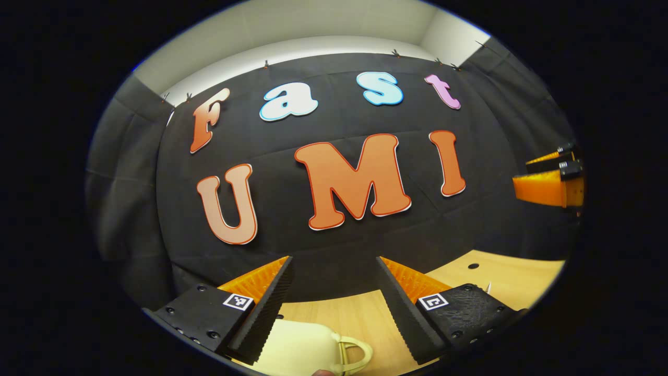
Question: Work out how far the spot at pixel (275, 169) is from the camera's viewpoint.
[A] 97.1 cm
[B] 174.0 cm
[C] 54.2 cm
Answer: C

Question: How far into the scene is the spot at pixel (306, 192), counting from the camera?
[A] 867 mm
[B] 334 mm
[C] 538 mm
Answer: C

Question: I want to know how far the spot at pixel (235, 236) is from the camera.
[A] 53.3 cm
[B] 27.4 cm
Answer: A

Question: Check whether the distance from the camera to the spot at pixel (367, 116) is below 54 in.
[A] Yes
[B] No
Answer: A

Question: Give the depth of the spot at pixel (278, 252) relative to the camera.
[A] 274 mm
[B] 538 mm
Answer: B

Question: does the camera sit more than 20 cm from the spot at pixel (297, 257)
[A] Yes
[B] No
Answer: A

